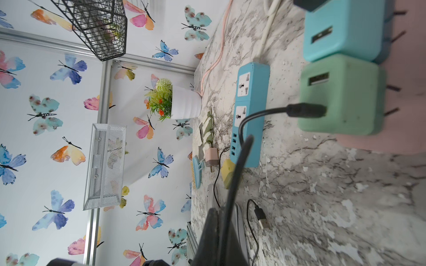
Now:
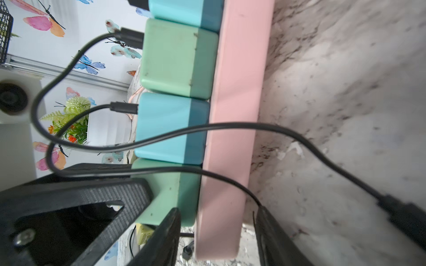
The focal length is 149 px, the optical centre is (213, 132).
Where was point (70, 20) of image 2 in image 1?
[159, 13]
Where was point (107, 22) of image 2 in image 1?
[186, 8]
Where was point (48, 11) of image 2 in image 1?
[145, 9]
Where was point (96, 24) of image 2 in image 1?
[177, 12]
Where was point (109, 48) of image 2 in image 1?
[183, 33]
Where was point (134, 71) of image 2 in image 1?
[201, 53]
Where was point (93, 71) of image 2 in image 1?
[169, 58]
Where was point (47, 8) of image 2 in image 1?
[146, 6]
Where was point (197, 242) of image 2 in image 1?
moved
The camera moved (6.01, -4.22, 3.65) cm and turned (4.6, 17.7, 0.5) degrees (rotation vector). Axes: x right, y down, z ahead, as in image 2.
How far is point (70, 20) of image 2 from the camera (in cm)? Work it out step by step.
Match in image 1: (159, 13)
Lens distortion: small, but non-square pixels can throw off triangulation
Depth by eye ≈ 39.3 cm
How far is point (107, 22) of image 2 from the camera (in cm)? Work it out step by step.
Match in image 1: (186, 8)
Lens distortion: small, but non-square pixels can throw off triangulation
Depth by eye ≈ 39.9 cm
